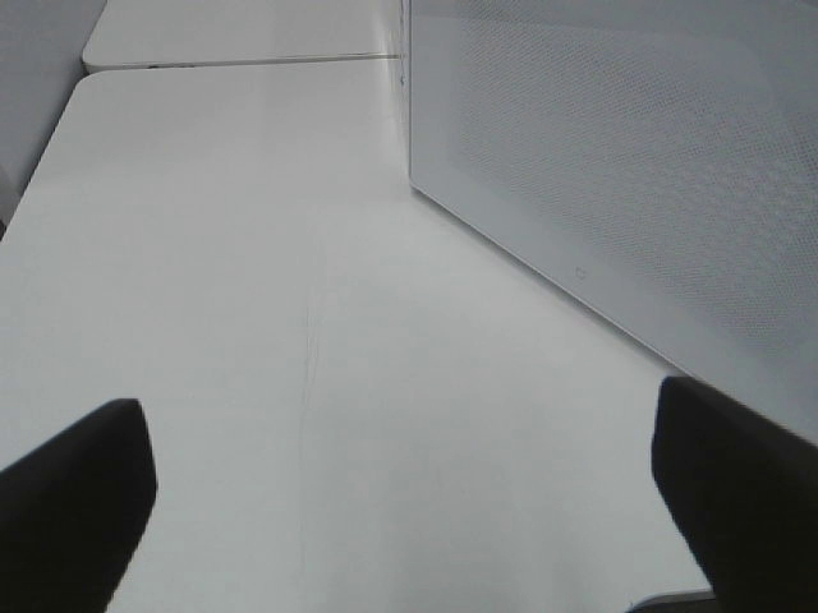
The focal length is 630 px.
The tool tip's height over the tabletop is 25.5 centimeters.
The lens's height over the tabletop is 36.6 centimeters.
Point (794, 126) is 19.7 centimeters above the tabletop.
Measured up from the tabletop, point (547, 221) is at 6.2 centimeters.
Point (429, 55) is 13.6 centimeters above the tabletop.
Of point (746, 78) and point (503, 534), point (746, 78) is higher.
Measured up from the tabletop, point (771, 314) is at 9.6 centimeters.
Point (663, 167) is 14.5 centimeters above the tabletop.
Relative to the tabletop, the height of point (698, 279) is 8.9 centimeters.
